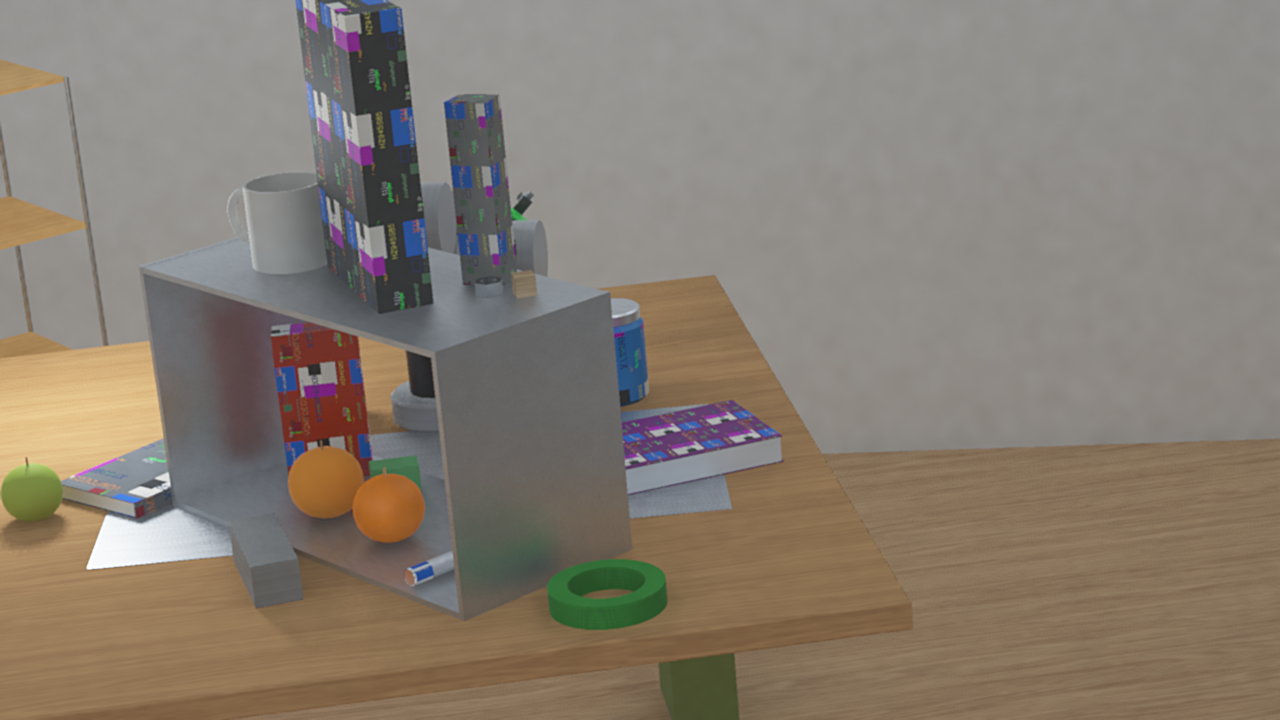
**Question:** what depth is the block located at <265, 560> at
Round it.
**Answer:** I'd say 2.7 m.

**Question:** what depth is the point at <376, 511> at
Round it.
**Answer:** I'd say 2.8 m.

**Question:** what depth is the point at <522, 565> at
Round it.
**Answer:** I'd say 2.7 m.

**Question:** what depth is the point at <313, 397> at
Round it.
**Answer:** I'd say 3.0 m.

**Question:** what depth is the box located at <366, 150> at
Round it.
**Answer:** I'd say 2.6 m.

